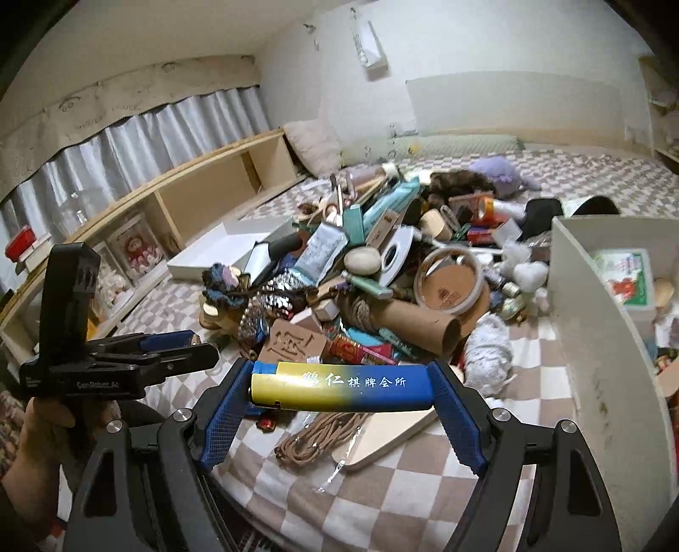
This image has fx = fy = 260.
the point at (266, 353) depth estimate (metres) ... 0.298
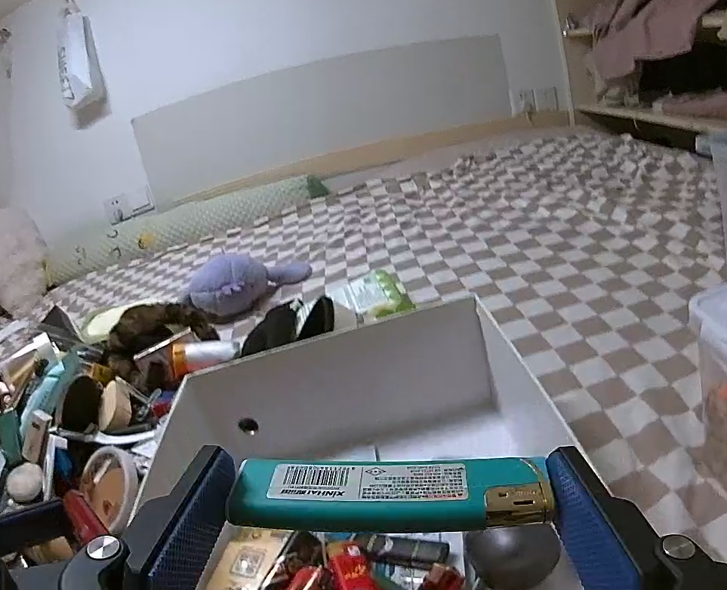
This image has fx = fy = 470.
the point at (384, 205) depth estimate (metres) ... 1.081
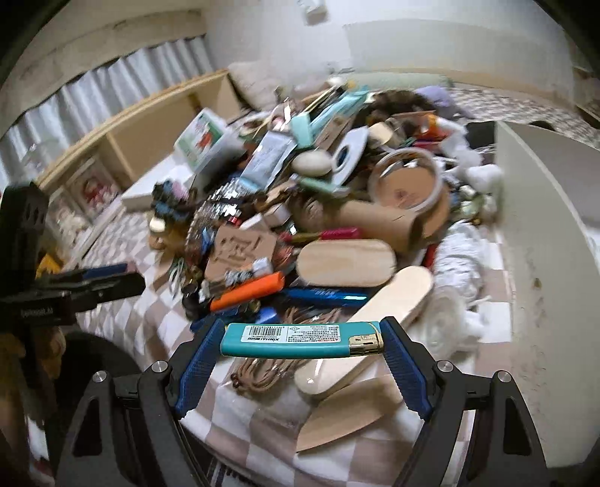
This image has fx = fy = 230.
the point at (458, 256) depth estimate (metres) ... 0.151
